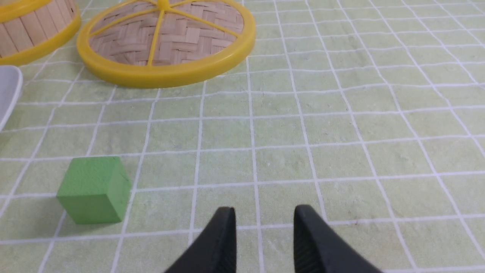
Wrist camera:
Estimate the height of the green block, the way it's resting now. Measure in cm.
3.5 centimeters
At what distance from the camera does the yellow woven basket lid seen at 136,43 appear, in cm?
39.4 centimeters
